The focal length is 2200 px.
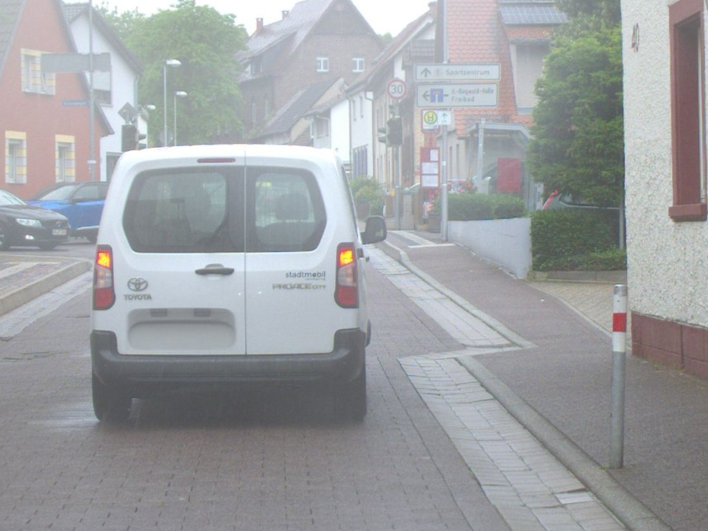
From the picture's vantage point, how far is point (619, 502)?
10594mm

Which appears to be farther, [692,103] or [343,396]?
[692,103]

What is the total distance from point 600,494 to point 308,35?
3837mm

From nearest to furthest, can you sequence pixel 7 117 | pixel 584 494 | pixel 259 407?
1. pixel 584 494
2. pixel 259 407
3. pixel 7 117

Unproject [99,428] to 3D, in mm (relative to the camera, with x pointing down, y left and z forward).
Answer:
(1000, 1574, 13582)

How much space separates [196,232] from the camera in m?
13.6

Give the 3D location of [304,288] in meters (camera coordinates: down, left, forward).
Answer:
(0.14, 0.30, 13.51)

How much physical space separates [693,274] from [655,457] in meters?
4.97

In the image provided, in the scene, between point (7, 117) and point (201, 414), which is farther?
point (7, 117)

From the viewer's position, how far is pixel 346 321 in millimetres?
13525

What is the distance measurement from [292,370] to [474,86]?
31895mm

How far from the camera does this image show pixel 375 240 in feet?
45.8

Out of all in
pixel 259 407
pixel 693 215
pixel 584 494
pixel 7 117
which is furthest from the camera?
pixel 7 117

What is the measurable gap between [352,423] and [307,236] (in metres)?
1.19

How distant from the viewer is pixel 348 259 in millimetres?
13331

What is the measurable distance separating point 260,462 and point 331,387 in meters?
1.25

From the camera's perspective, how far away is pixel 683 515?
992 centimetres

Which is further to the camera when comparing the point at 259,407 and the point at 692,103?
the point at 692,103

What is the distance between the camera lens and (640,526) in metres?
9.90

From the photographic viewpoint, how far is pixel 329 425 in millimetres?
13983

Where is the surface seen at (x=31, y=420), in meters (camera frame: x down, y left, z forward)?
(1.02, 2.13, 14.49)

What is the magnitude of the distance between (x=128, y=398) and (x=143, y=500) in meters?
2.76

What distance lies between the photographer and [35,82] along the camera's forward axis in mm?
60060
